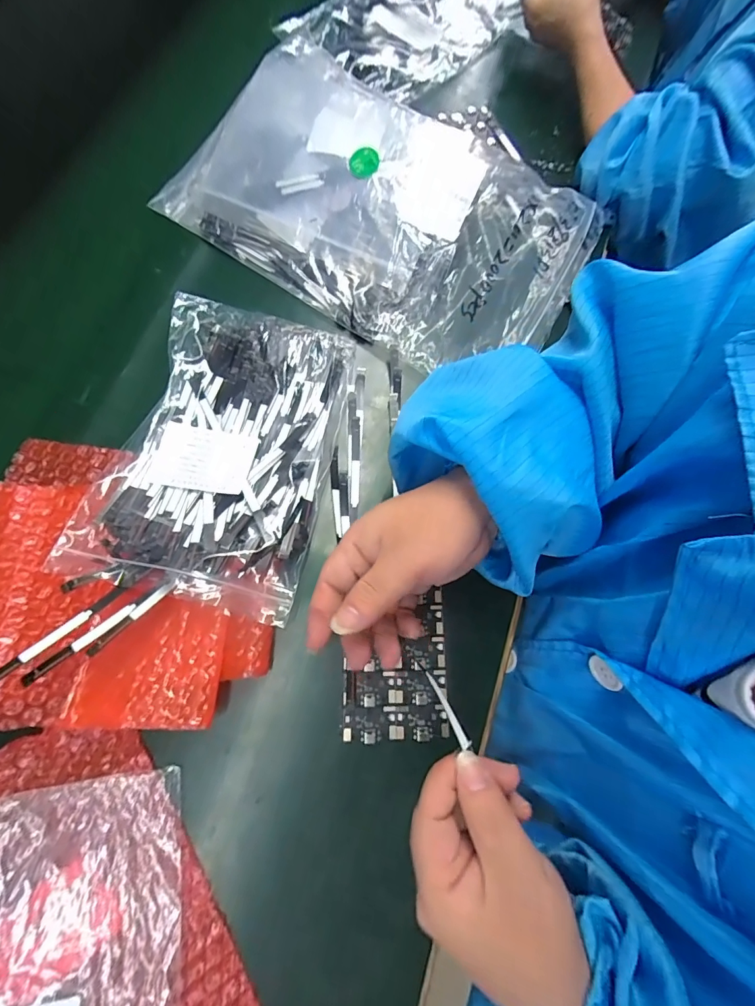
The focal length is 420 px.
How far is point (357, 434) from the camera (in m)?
0.334
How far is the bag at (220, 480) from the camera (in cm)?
31.3
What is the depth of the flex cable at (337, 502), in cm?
32.3
